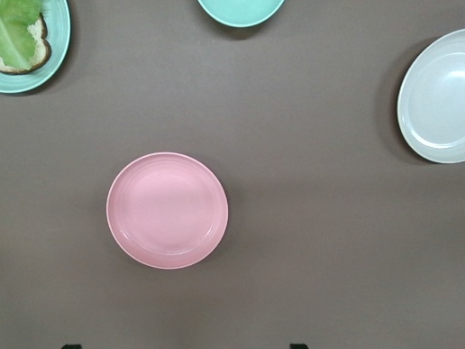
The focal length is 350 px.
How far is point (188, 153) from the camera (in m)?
0.568
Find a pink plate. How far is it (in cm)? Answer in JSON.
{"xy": [167, 210], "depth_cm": 59.3}
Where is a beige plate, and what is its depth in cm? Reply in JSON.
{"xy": [451, 94], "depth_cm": 54.1}
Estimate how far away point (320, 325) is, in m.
0.666
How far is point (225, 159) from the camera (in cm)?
57.2
